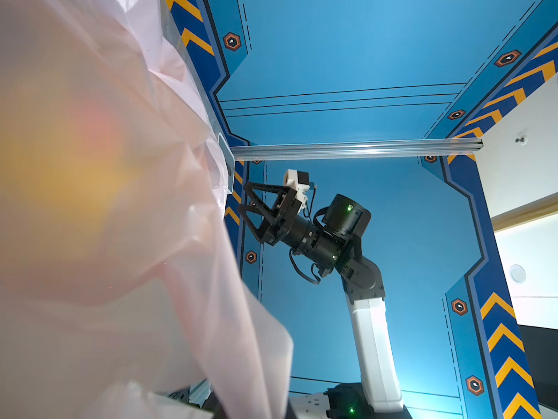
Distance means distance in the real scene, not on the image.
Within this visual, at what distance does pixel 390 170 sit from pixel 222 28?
0.74m

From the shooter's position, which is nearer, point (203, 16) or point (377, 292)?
point (377, 292)

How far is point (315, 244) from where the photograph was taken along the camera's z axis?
0.43 meters

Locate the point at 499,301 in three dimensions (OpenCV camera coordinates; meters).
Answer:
(0.675, 0.265, 0.809)

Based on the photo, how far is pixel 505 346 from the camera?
77.3cm

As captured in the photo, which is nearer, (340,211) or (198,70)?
(340,211)

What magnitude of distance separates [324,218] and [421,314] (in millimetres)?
596

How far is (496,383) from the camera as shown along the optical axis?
2.449 ft

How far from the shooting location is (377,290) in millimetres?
413

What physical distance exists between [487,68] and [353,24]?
39.0 centimetres

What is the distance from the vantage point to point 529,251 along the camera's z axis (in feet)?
6.44

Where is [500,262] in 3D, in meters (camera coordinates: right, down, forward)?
(0.708, 0.159, 0.844)

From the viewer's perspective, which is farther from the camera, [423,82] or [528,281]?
[528,281]

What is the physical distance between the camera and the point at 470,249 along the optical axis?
859mm

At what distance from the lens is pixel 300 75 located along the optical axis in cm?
67.0

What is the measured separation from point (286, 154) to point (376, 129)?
1.117 ft

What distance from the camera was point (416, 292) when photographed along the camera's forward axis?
2.712ft

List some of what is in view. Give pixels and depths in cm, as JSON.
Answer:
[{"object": "aluminium rail", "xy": [355, 148], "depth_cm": 96.2}, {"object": "blue wall", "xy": [362, 54], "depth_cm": 61.7}, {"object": "white arm link", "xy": [373, 345], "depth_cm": 41.3}]
